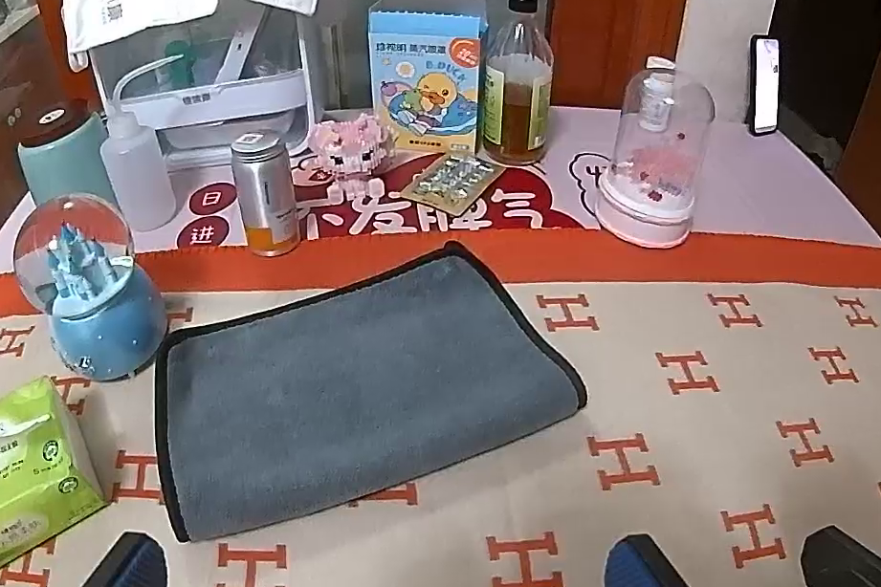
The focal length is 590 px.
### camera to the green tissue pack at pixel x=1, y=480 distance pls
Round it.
33 centimeters

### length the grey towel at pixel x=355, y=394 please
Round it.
29 centimeters

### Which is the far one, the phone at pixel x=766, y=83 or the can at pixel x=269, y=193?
the phone

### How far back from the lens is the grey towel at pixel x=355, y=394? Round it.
42 centimeters

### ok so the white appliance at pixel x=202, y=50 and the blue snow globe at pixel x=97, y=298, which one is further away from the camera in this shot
the white appliance

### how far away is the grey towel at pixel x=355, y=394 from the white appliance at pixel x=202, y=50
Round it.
43 centimeters

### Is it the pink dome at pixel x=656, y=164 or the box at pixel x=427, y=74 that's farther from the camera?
the box

